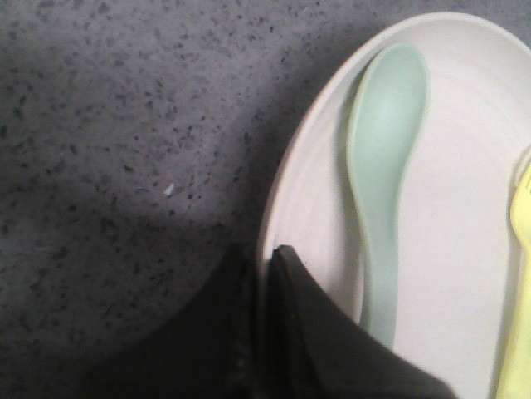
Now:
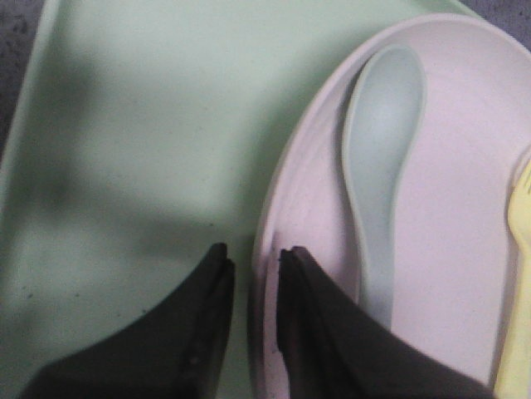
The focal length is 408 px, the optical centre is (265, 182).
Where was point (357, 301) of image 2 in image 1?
on the gripper
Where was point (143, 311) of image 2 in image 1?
on the gripper
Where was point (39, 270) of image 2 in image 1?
out of view
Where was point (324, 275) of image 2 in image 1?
on the gripper
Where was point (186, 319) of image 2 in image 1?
on the gripper
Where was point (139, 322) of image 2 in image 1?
on the gripper
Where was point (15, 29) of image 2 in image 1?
out of view
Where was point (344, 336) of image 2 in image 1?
on the gripper
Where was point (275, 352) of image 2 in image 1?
out of view
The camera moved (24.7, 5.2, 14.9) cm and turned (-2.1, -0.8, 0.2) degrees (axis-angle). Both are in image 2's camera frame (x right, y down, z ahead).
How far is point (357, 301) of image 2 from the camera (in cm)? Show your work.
Same point in image 1: it moves with the camera, so can't triangulate
Estimated depth ≈ 8.8 cm
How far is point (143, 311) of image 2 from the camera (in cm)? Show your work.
Same point in image 1: it moves with the camera, so can't triangulate
Estimated depth ≈ 7.3 cm
